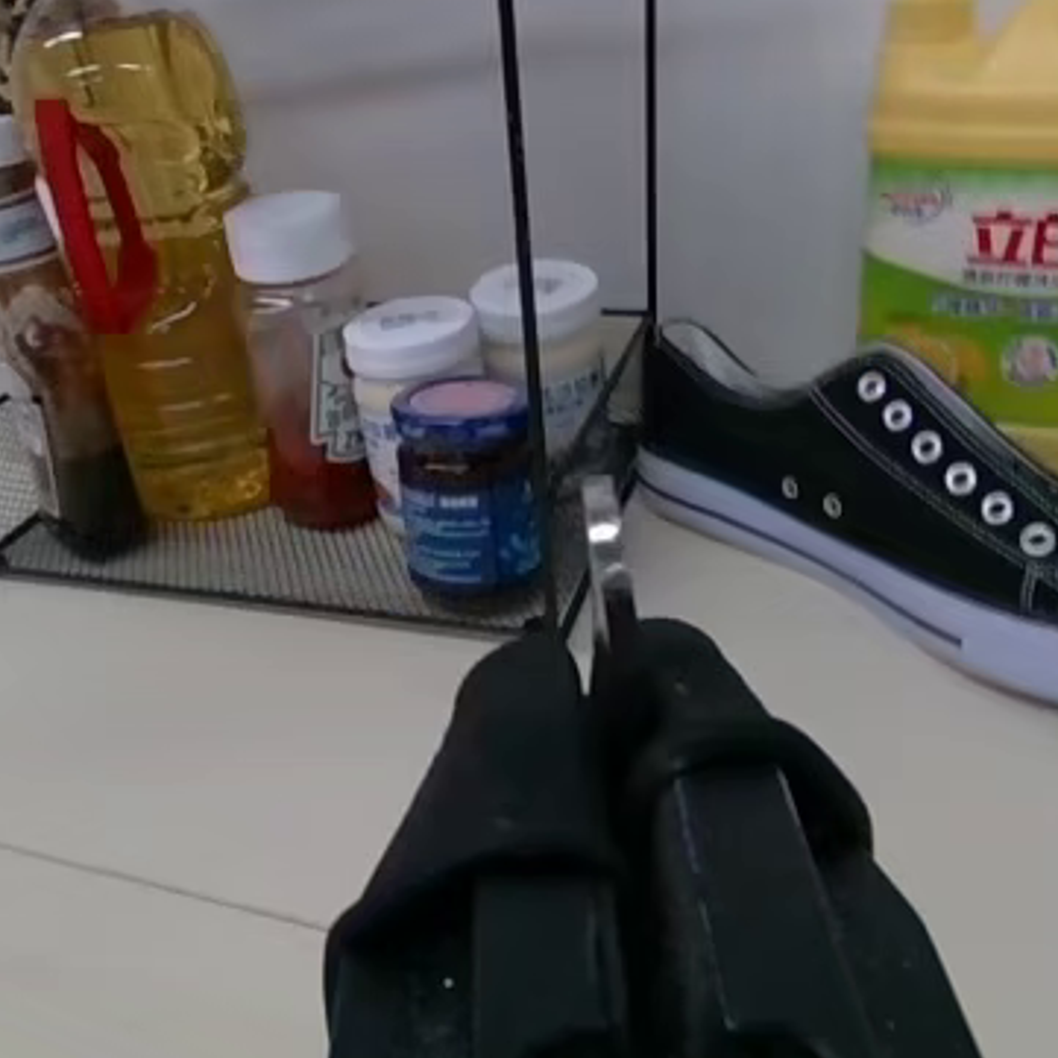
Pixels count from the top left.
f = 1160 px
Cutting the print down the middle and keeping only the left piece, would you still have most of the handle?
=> yes
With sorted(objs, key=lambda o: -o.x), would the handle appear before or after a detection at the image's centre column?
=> after
